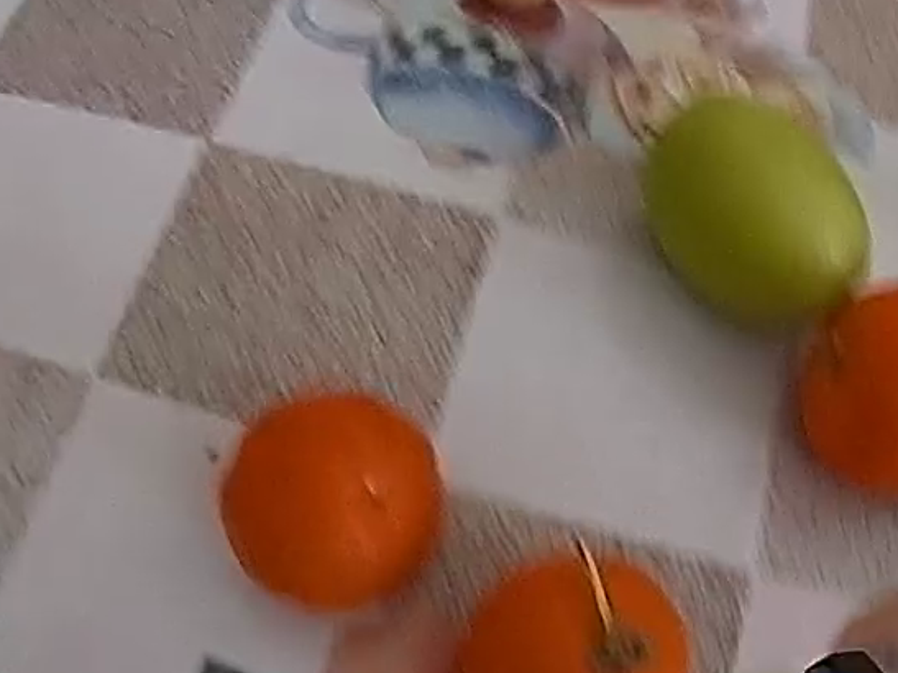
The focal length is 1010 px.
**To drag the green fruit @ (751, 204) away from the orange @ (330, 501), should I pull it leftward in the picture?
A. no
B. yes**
A. no

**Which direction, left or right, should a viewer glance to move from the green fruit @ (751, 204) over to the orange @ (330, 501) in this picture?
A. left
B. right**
A. left

